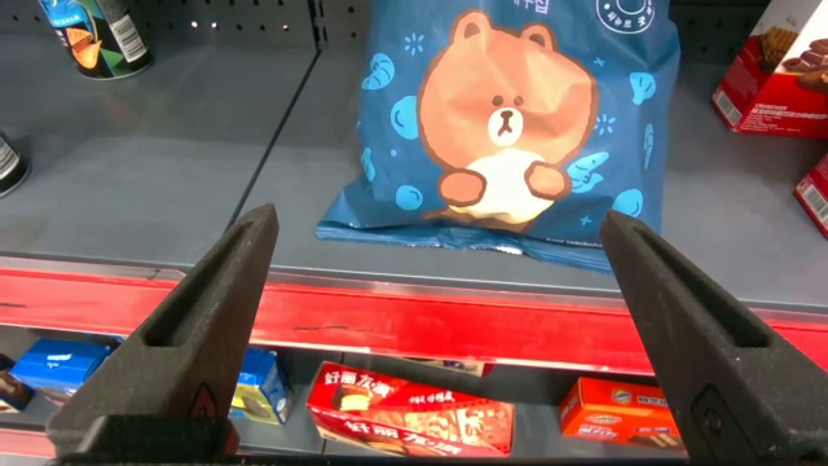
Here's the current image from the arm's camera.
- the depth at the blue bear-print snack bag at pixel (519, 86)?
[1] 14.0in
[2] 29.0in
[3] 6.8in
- [3] 6.8in
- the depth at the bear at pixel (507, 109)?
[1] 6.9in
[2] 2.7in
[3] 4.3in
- [1] 6.9in
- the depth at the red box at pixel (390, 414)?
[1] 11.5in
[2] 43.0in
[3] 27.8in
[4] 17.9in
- [4] 17.9in
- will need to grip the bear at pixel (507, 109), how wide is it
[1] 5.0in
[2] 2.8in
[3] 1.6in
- [2] 2.8in
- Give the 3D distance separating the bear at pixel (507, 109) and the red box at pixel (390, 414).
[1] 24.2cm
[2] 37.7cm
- [2] 37.7cm
